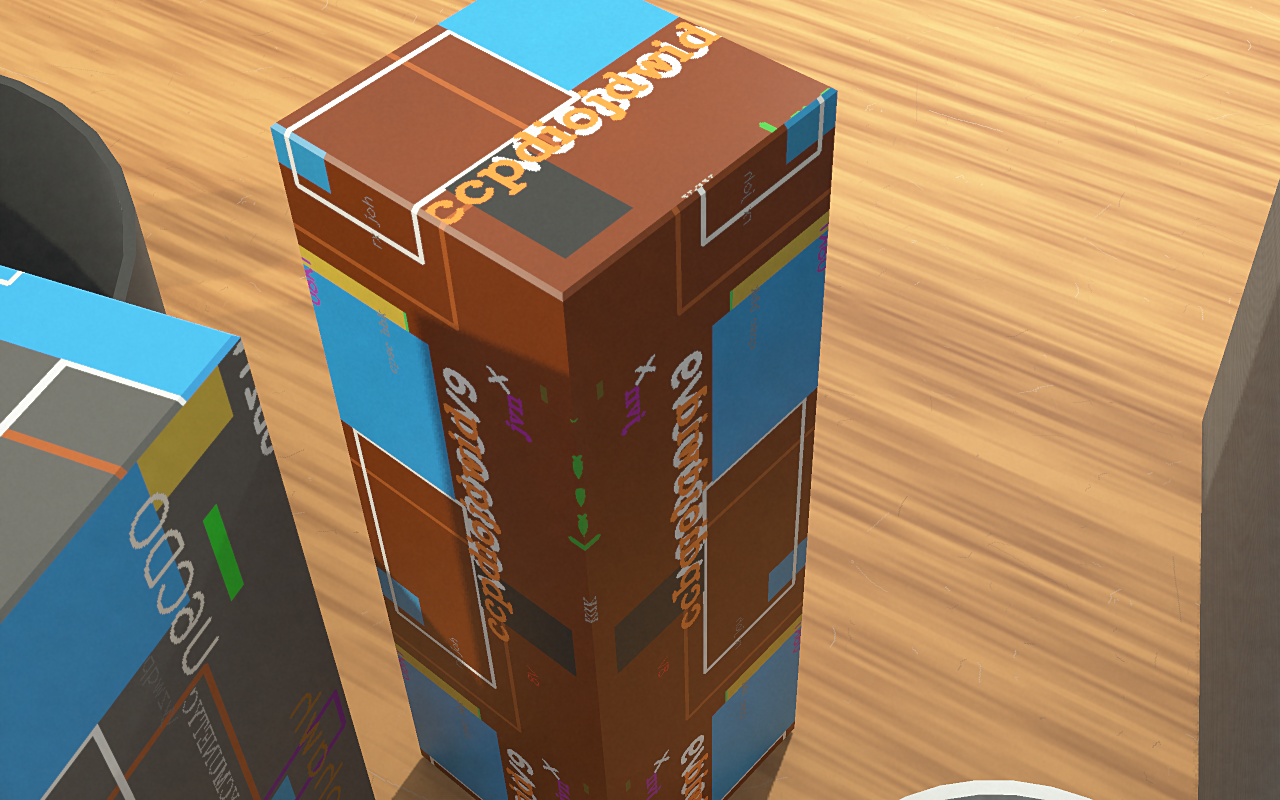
1. How far does the camera sit from the box at <577, 384>? Write numbers in words.
twenty-six centimetres
2. How far off is pixel <878, 140> from whoever took this picture? Write numbers in words.
fifty-nine centimetres
3. Can you tell how far pixel <427, 552> is from the camera? Write numbers in words.
thirty-three centimetres
